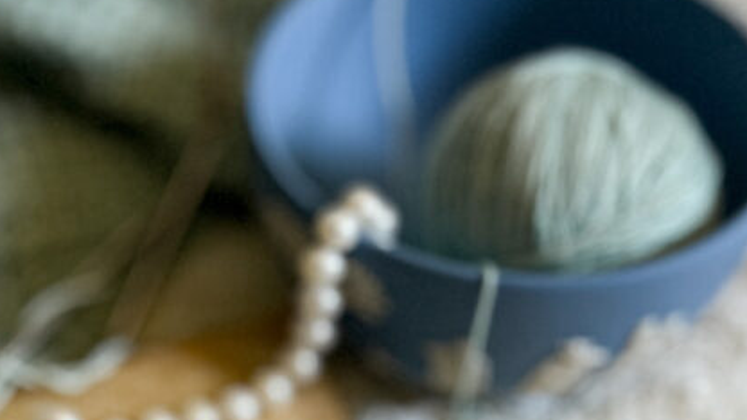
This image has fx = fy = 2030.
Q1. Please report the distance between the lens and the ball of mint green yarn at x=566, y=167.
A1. 0.461 m

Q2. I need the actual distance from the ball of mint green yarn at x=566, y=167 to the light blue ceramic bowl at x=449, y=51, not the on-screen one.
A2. 0.096 m

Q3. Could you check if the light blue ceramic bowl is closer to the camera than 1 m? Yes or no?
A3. yes

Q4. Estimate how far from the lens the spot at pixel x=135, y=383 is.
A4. 0.494 m

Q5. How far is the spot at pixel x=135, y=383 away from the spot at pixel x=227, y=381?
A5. 0.022 m

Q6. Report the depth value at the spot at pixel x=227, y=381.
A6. 0.496 m

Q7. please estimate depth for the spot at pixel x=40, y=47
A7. 0.545 m

